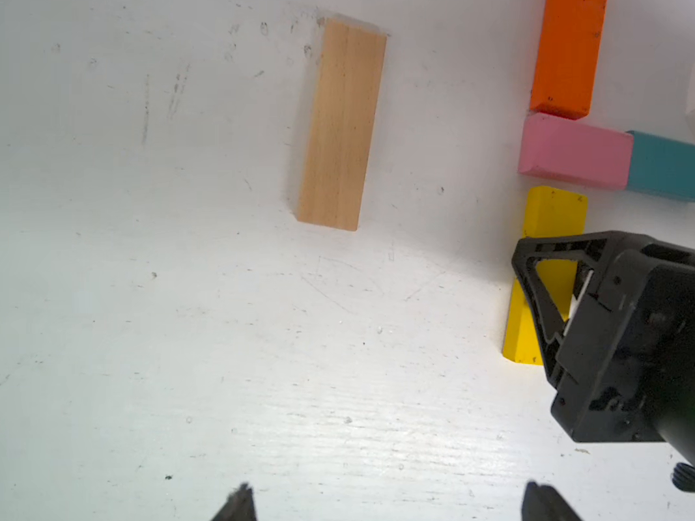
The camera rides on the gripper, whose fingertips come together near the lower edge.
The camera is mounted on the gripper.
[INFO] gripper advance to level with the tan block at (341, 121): 6 inches
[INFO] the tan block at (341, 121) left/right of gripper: left
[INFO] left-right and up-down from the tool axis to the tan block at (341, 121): left by 1 inch, up by 2 inches
